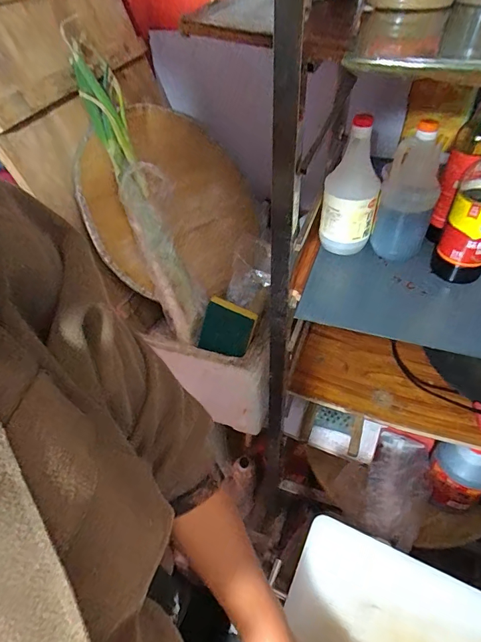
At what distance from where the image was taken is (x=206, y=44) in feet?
3.163

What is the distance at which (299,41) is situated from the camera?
406 mm

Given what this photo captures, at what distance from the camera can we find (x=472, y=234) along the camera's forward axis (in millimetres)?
568

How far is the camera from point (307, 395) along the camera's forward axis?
0.890m

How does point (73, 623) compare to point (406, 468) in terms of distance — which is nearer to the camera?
point (73, 623)

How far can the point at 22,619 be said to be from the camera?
16.0 cm

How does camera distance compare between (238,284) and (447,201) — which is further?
(238,284)

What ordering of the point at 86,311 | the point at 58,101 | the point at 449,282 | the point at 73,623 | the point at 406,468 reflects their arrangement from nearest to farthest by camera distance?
the point at 73,623 → the point at 86,311 → the point at 449,282 → the point at 58,101 → the point at 406,468

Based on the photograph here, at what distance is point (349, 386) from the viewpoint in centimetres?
90.3

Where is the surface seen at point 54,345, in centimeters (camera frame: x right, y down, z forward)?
(-10.6, 1.4, 22.6)

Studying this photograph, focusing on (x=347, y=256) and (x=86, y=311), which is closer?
(x=86, y=311)

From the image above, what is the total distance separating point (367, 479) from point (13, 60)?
113.3cm

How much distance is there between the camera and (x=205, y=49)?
98.2 centimetres

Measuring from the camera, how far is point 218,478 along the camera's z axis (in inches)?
16.24

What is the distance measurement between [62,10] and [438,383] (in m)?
1.064

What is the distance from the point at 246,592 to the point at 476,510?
0.840 meters

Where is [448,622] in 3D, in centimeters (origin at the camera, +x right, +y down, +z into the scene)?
(25.9, 37.5, 49.6)

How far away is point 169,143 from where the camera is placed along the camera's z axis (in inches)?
34.95

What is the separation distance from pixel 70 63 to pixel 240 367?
63.4 centimetres

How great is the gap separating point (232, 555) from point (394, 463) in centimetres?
77.2

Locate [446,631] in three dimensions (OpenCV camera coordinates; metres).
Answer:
(0.254, 0.382, 0.490)

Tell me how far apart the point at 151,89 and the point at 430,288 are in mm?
744

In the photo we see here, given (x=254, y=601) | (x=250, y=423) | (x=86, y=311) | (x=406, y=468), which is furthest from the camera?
(x=406, y=468)
